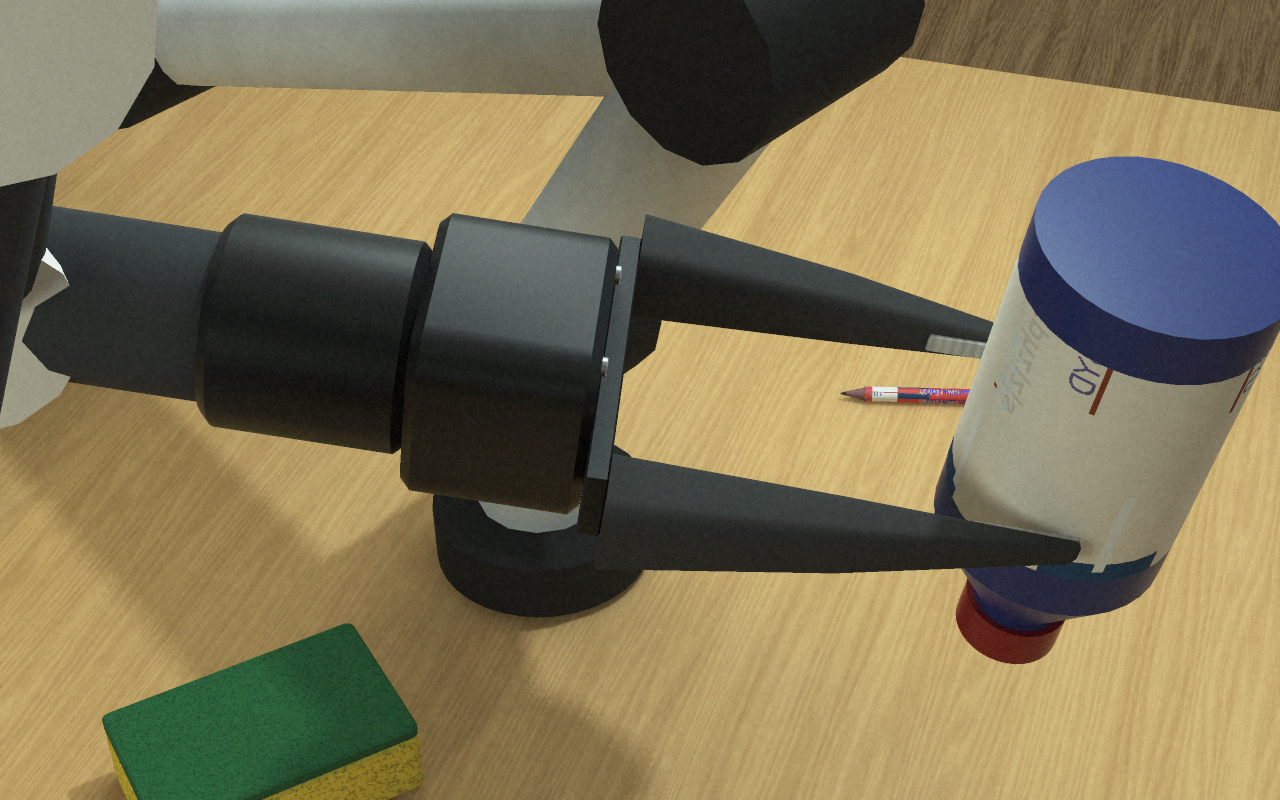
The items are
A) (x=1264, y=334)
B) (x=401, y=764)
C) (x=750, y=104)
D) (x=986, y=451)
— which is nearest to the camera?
(x=1264, y=334)

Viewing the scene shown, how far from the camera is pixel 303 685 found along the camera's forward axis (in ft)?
2.63

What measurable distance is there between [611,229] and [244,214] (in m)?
0.23

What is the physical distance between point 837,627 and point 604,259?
39.0 cm

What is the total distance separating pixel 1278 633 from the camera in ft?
2.83

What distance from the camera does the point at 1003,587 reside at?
0.53 m

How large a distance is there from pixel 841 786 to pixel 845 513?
331 mm

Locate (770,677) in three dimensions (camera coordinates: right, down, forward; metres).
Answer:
(0.055, 0.117, 0.848)

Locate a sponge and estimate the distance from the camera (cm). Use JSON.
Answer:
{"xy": [273, 730], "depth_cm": 78.2}

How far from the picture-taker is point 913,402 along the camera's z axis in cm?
99.4

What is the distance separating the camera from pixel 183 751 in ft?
2.54

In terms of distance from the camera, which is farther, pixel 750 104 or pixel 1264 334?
pixel 750 104

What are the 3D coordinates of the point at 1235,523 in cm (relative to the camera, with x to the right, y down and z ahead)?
(27.3, 5.7, 92.0)

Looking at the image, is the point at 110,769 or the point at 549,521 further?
the point at 549,521

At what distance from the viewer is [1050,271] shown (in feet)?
1.53

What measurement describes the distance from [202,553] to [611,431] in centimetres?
46.3

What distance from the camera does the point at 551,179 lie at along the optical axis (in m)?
0.76

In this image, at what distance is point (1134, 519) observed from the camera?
0.50 metres
